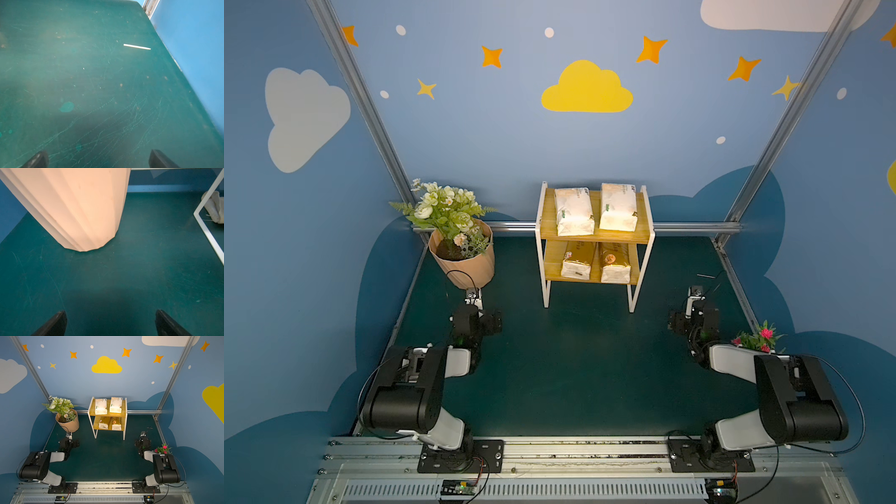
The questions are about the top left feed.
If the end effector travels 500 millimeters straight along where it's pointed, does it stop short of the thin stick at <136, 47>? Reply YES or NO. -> NO.
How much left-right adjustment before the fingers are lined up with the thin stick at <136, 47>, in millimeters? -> Right: 87 millimeters.
